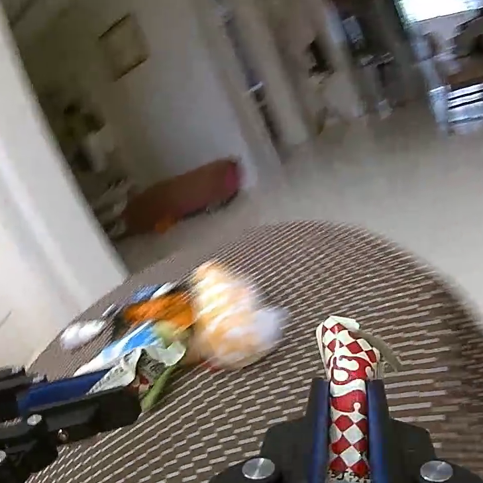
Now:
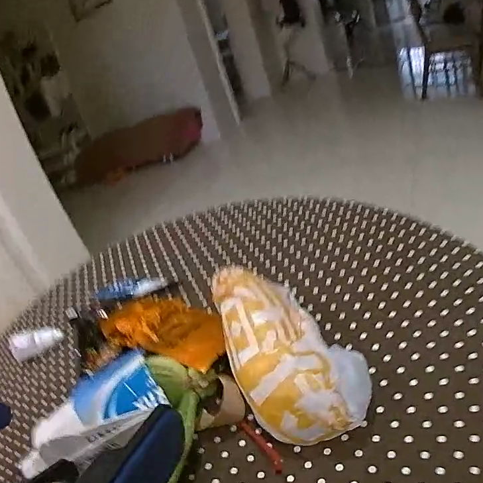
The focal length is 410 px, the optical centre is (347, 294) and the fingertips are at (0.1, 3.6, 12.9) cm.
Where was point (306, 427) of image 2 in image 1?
[231, 352]
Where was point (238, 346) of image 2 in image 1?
[200, 308]
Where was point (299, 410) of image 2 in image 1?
[225, 340]
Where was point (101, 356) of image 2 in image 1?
[127, 331]
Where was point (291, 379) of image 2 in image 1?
[223, 321]
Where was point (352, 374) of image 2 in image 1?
[270, 319]
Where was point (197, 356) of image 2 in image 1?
[186, 319]
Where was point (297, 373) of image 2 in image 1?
[227, 317]
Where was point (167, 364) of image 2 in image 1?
[167, 325]
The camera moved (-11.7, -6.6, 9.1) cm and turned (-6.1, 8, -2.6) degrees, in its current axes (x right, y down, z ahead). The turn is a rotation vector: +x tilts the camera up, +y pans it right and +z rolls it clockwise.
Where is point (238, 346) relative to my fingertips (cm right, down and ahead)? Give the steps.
In image 1: (200, 308)
Lens distortion: too large to triangulate
Depth ≈ 21.7 cm
Right of the camera = (x − centre x) × depth / focal length = (238 − 347) × 21.7 / 410 = -5.8 cm
Down from the camera = (y − centre y) × depth / focal length = (346 − 294) × 21.7 / 410 = 2.8 cm
From the fingertips = (right, down, depth) − fingertips = (-5.8, 2.8, 21.7) − (0.1, 3.6, 12.9) = (-5.9, -0.8, 8.8) cm
Is that point where the fingertips would close? no
